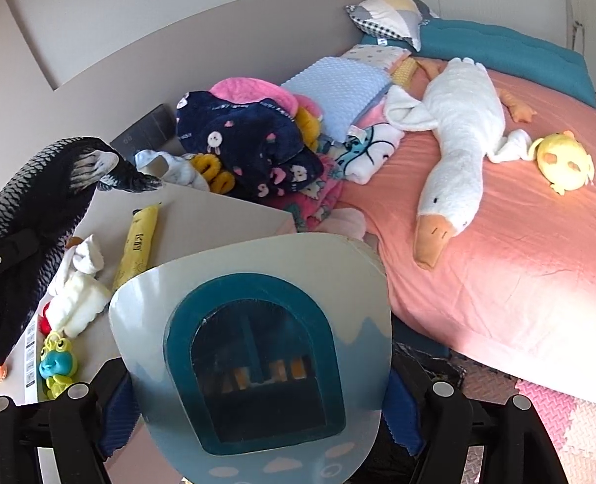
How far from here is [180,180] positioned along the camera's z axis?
1.607 ft

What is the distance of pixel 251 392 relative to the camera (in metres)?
0.082

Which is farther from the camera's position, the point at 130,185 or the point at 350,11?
the point at 350,11

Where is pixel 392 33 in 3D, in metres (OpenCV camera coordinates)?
(0.526, -1.080, 1.251)

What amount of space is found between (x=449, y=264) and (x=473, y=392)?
19.09 inches

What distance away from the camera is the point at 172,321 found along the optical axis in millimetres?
79

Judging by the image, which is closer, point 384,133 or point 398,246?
point 398,246

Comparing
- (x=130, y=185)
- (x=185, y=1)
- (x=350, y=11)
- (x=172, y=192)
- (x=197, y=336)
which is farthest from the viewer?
(x=350, y=11)

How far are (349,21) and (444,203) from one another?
1.308 meters

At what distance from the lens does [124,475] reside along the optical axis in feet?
0.630

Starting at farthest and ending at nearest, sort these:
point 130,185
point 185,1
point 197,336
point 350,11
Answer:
point 350,11 > point 185,1 > point 130,185 > point 197,336

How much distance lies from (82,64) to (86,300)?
51.7cm

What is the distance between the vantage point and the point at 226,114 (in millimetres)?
569

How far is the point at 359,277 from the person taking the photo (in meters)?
0.087

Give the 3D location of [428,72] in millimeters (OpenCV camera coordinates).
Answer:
(618, -767, 1133)

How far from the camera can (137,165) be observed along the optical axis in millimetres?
614

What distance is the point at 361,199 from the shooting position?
70.8 centimetres

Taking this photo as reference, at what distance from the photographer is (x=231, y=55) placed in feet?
2.493

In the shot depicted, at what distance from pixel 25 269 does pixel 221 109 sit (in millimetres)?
539

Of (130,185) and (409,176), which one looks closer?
(130,185)

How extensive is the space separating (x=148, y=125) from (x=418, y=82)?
1.082 meters

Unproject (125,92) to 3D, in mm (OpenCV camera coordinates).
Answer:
(-377, -344, 539)

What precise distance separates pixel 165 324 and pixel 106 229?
1.318 feet
